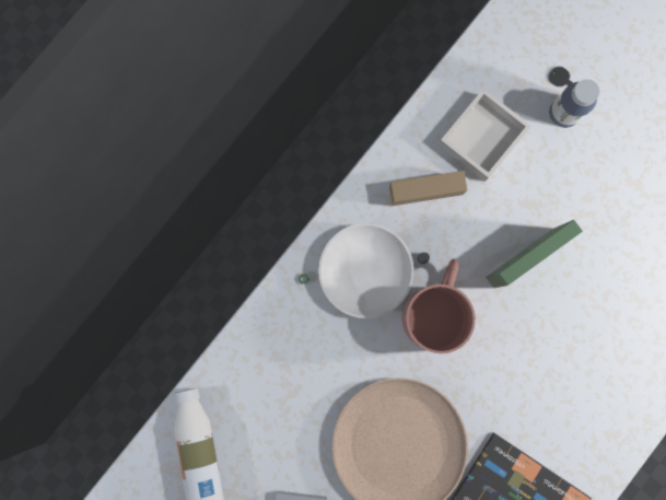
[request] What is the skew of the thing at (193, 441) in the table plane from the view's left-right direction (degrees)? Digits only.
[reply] 79
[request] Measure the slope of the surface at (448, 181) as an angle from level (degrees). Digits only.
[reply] 0
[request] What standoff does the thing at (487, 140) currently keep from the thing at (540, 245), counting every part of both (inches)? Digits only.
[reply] 4
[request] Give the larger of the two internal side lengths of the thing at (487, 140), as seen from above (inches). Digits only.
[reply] 3
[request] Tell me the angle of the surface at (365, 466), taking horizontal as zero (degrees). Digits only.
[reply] 0
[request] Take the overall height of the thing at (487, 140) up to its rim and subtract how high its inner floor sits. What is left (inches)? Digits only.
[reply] 1
